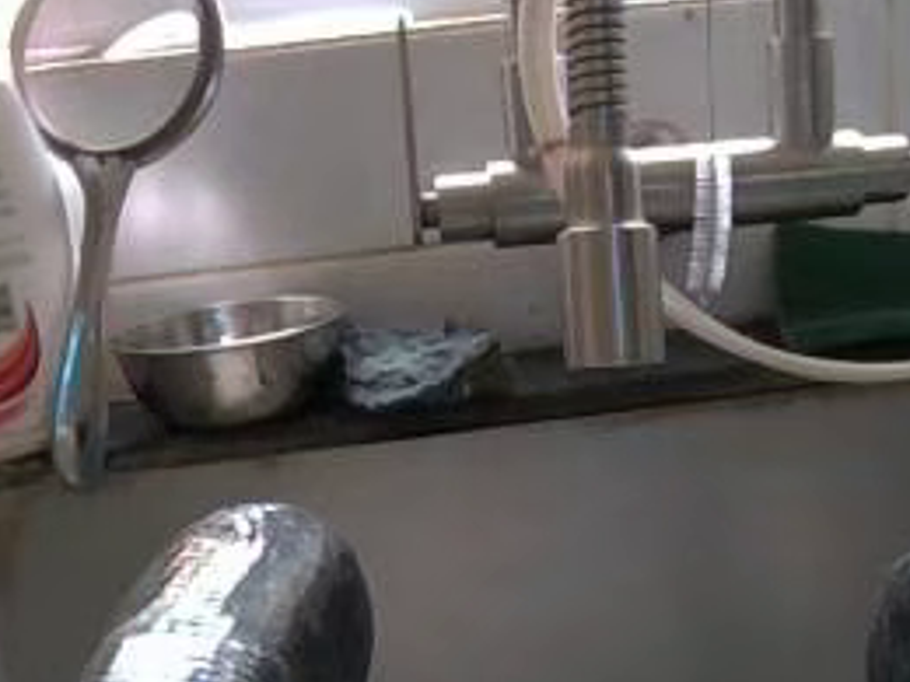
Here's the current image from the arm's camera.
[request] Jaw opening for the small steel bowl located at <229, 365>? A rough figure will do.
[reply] The width of the small steel bowl located at <229, 365> is 7 centimeters.
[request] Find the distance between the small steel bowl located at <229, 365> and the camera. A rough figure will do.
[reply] The depth of the small steel bowl located at <229, 365> is 49 centimeters.
